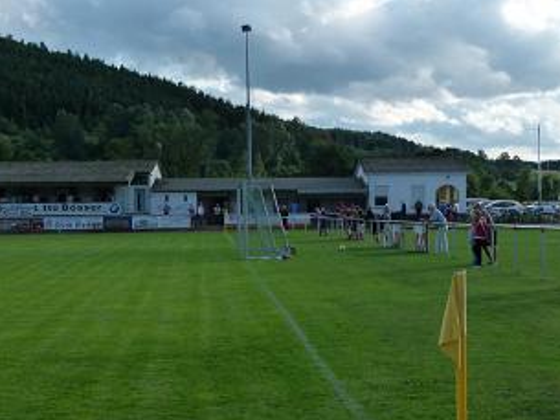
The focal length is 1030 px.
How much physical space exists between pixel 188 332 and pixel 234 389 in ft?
14.1

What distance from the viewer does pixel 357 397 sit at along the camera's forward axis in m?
8.95

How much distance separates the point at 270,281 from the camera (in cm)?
2248

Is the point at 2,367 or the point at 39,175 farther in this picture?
the point at 39,175

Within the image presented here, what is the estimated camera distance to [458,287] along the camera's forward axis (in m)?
5.06

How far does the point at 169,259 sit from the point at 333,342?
20345 millimetres

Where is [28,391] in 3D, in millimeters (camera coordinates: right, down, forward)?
(-2319, 1680, 9806)

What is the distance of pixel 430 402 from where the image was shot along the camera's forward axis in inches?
340

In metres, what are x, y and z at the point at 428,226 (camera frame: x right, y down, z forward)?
(4.49, 0.50, 30.93)

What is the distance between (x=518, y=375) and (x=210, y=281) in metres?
13.9

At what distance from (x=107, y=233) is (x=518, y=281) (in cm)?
4475

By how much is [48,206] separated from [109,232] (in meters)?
7.48

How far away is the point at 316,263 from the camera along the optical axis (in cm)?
2854

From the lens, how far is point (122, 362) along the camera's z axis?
1141cm

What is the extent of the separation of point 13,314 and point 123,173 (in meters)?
62.1

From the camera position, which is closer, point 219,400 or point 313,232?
point 219,400

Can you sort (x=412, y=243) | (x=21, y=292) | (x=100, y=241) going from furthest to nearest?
(x=100, y=241), (x=412, y=243), (x=21, y=292)

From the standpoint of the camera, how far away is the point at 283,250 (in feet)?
106

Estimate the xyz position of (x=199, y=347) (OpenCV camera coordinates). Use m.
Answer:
(-0.95, 1.63, 12.35)

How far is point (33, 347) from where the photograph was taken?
12737 millimetres

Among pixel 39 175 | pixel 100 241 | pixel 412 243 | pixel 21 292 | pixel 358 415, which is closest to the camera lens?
pixel 358 415

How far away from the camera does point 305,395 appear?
30.0 ft

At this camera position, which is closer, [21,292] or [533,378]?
[533,378]
